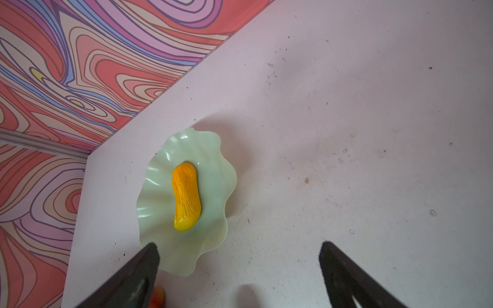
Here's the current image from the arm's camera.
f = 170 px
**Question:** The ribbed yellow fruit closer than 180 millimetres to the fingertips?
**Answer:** no

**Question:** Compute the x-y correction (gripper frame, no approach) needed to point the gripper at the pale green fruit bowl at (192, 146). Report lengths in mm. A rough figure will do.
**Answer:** It's 91 millimetres to the left and 65 millimetres down.

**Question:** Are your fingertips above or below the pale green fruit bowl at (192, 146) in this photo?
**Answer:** The fingertips appear below the pale green fruit bowl at (192, 146) in the photo.

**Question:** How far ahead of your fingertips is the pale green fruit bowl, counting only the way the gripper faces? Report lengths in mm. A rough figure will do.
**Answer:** Approximately 267 millimetres.

